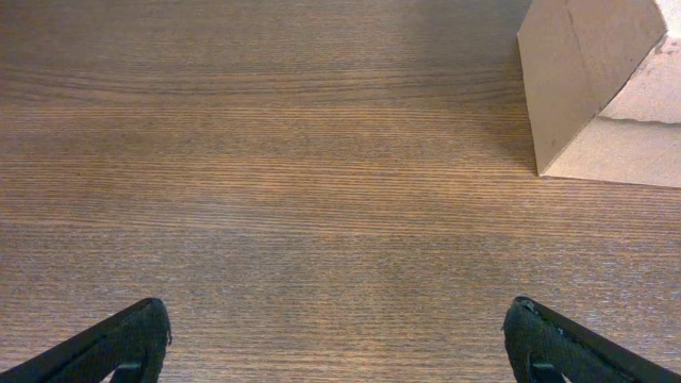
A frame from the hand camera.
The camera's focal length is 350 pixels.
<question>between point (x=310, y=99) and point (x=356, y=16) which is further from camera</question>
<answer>point (x=356, y=16)</answer>
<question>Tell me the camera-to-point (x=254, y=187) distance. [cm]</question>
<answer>21.9</answer>
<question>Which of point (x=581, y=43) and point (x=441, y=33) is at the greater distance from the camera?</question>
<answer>point (x=441, y=33)</answer>
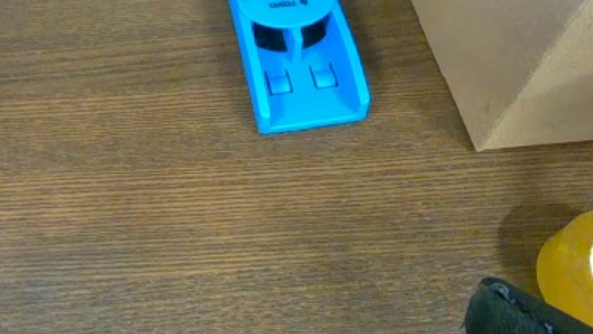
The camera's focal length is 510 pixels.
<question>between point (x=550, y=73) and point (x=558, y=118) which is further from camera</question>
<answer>point (x=558, y=118)</answer>
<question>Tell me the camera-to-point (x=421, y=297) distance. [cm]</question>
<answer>21.2</answer>
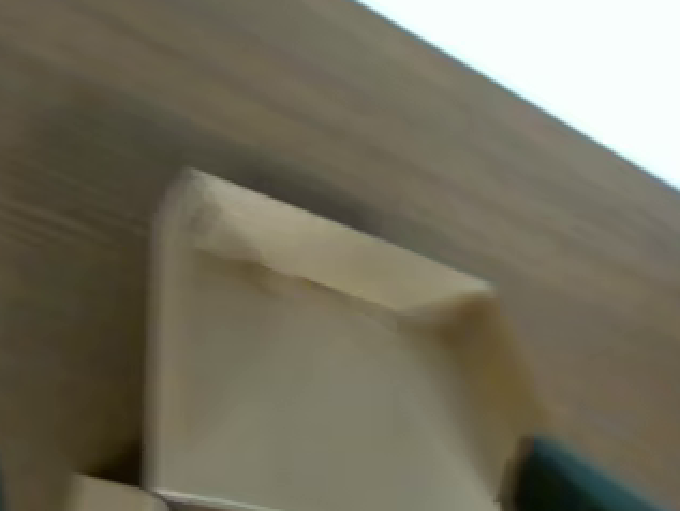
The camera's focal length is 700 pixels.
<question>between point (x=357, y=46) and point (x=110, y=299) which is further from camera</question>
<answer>point (x=357, y=46)</answer>
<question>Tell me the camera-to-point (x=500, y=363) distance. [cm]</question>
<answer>39.9</answer>
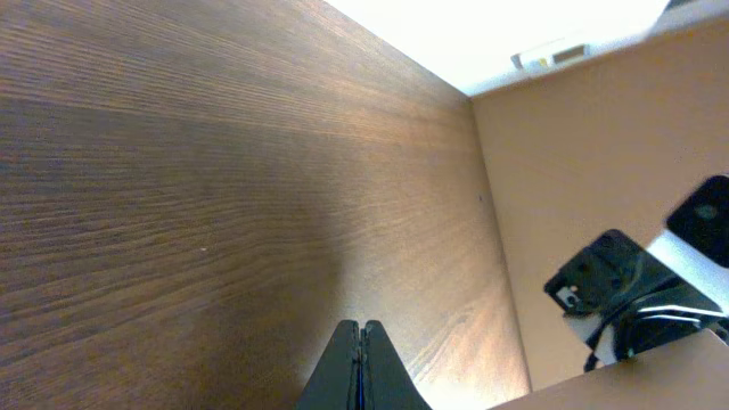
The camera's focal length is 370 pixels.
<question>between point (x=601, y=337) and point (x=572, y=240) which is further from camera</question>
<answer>point (x=572, y=240)</answer>
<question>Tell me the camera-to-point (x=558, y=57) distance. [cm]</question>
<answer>74.0</answer>
